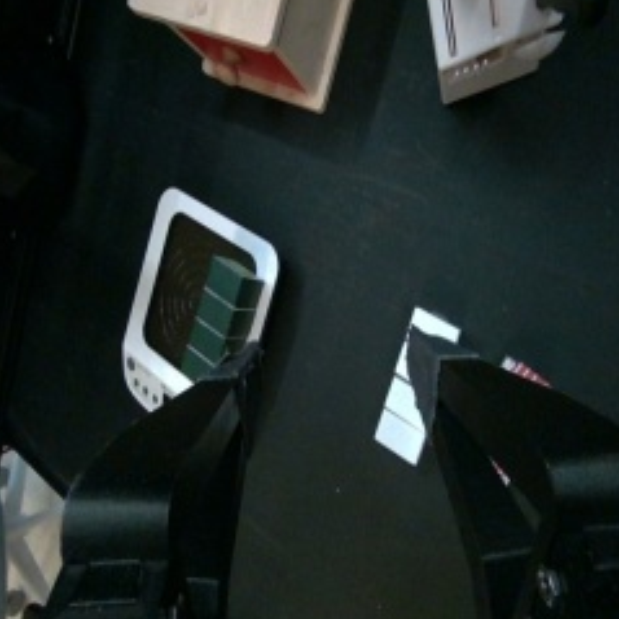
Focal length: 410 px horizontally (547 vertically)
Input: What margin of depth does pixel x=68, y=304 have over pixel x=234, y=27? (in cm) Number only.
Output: 23.8
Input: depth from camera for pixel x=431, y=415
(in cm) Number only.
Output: 12.6
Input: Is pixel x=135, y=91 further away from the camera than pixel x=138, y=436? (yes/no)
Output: Yes.
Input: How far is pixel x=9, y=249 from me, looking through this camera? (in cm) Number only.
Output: 56.0
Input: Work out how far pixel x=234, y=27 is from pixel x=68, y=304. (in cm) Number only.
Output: 38.6
